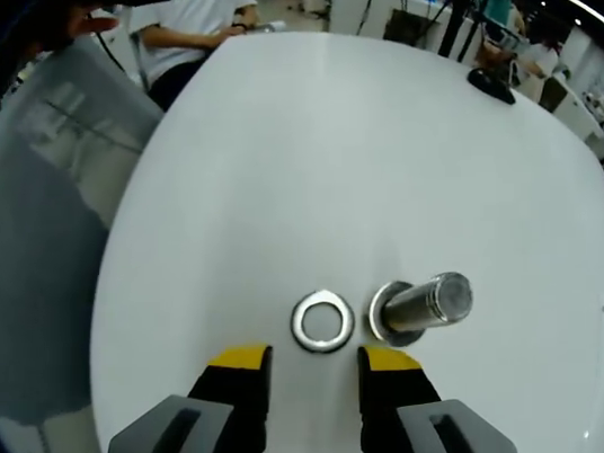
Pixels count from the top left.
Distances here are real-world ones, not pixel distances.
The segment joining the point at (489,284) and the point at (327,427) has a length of 14.2 centimeters.
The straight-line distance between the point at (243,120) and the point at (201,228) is 10.8 centimeters.
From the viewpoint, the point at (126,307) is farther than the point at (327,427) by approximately 2.9 centimeters.
